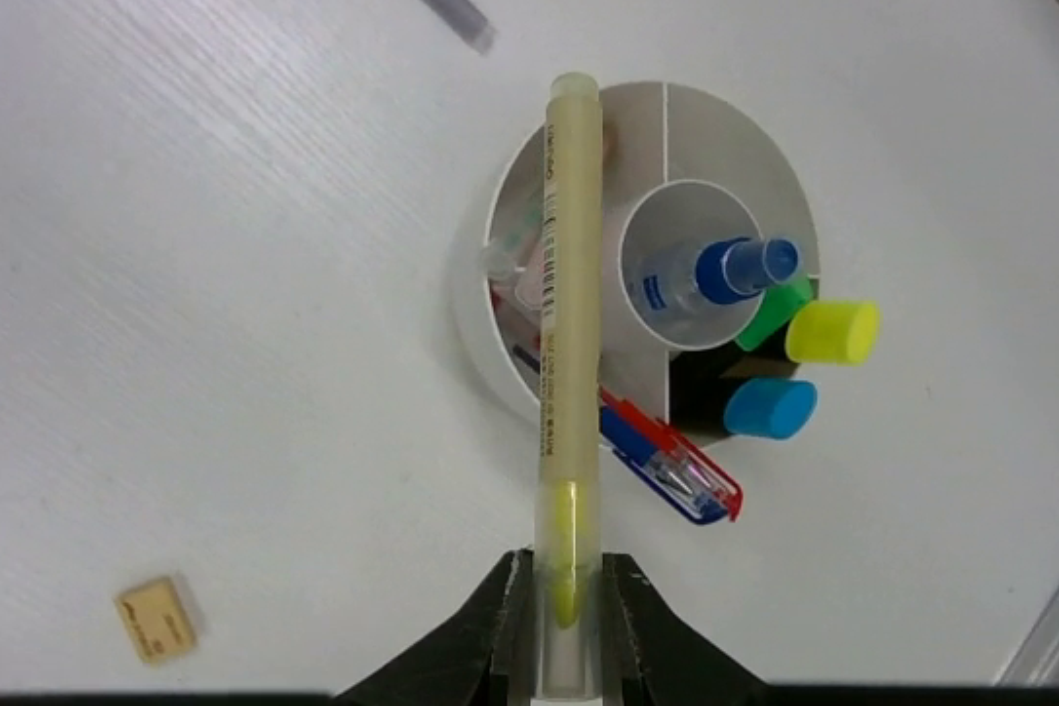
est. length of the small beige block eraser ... 3.4 centimetres
